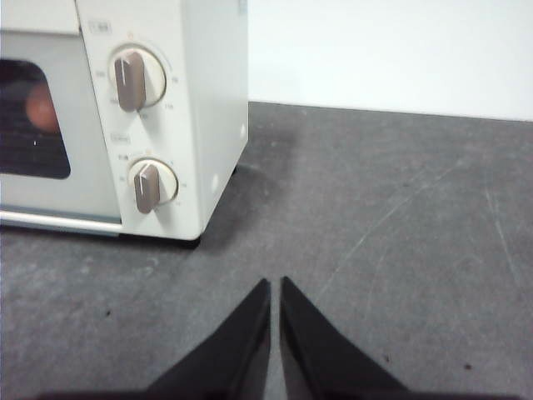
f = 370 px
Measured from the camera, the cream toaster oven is 0.223 m away.
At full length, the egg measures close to 0.033 m.
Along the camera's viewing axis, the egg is 0.261 m out.
